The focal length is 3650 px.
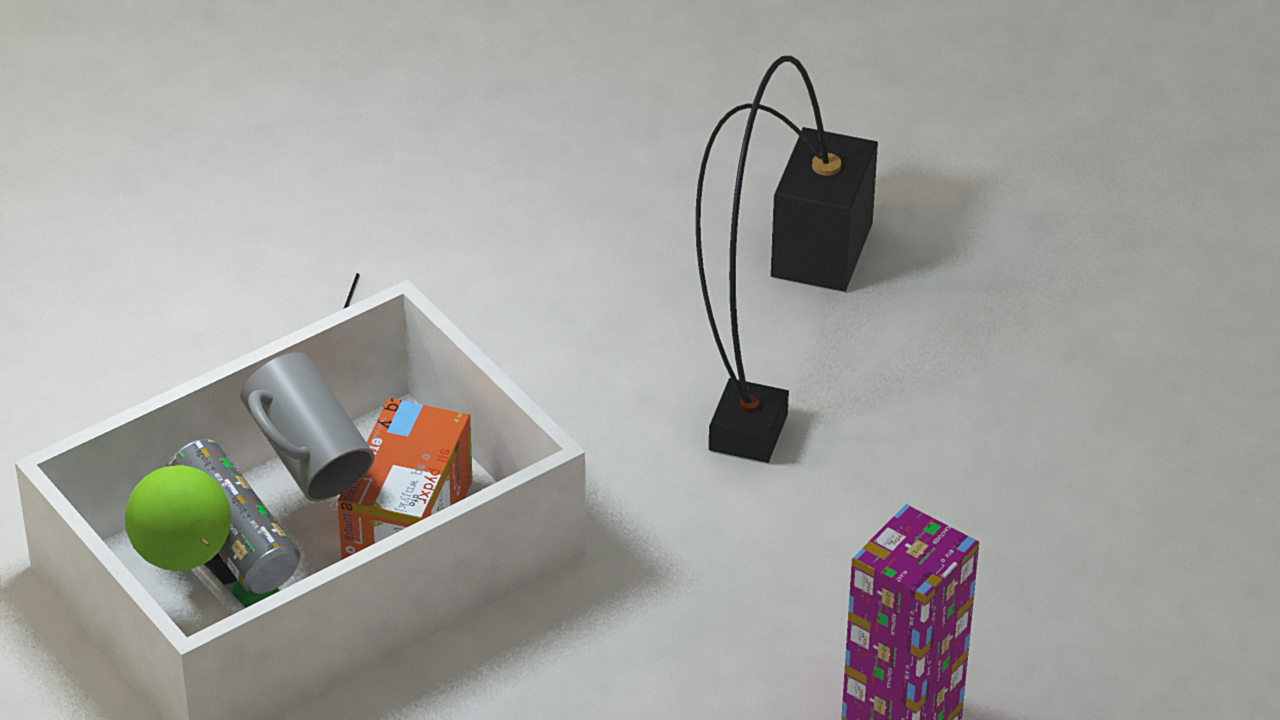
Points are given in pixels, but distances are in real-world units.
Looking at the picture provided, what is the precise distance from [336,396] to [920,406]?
0.506m

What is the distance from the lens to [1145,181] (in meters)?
3.402

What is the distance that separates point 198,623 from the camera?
2977mm

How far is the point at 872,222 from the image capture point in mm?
3350

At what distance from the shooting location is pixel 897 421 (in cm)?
316.2

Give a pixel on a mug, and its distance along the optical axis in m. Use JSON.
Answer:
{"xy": [307, 426], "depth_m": 2.934}

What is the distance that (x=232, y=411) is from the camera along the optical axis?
3053 millimetres

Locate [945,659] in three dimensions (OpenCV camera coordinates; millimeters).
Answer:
(236, 231, 2821)

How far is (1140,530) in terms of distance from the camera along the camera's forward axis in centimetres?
306.6

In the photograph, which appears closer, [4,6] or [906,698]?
[906,698]

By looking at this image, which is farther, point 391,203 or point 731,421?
point 391,203

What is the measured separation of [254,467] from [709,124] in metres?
0.613

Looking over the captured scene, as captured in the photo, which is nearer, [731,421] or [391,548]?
[391,548]

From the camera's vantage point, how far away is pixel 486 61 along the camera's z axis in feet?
11.575

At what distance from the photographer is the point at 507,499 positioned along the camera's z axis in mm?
2933

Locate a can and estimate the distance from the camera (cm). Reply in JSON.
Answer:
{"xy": [250, 525], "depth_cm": 292.3}

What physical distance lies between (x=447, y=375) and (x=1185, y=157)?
0.780 m

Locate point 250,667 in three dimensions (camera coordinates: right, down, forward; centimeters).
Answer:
(-30.4, 24.0, 285.4)

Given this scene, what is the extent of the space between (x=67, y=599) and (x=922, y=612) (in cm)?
72.0
